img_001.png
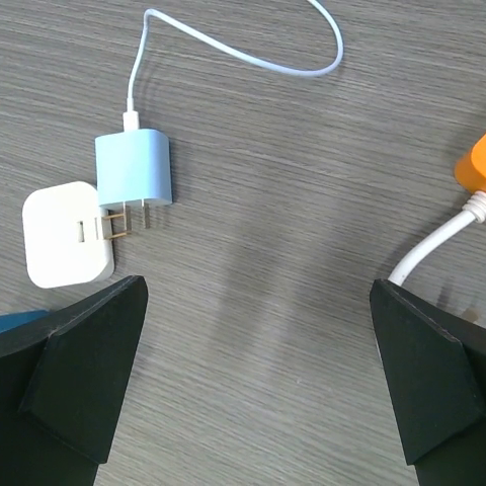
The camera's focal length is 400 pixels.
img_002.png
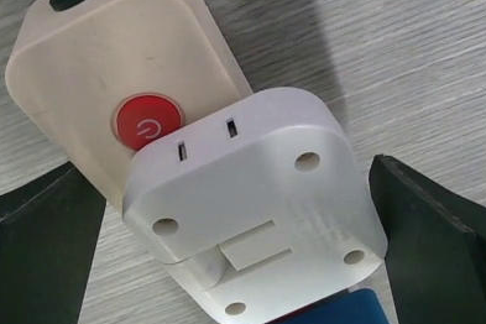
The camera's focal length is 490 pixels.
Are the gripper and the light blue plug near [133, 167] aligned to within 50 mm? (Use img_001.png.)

No

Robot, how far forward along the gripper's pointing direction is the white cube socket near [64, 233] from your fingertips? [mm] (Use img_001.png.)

Looking down the gripper's axis, the fingertips are behind the white cube socket near [64, 233] by 83 mm.

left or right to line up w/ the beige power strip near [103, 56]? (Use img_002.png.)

To grasp the beige power strip near [103, 56], the jaws have to slide left.

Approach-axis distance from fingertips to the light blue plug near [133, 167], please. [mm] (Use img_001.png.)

Looking down the gripper's axis, the fingertips are behind the light blue plug near [133, 167] by 99 mm.

